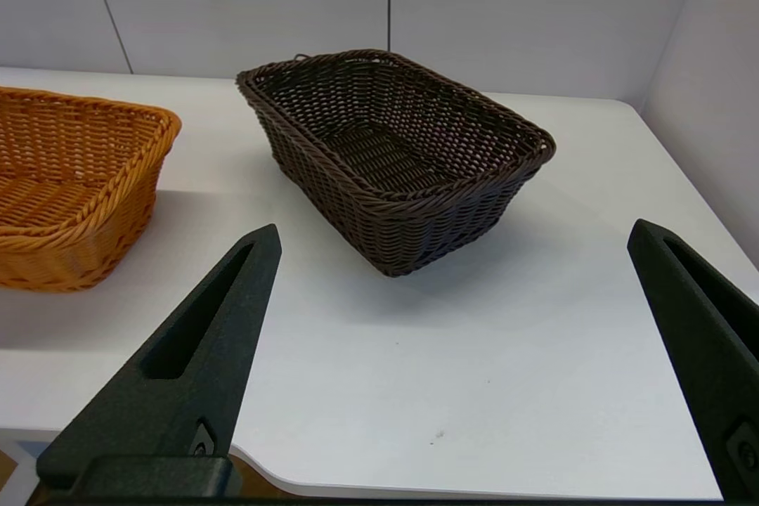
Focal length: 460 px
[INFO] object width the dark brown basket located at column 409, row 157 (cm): 19.0
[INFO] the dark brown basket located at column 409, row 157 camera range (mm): 520
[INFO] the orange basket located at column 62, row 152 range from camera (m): 0.457
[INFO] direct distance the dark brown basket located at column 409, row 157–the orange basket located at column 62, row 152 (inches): 14.1
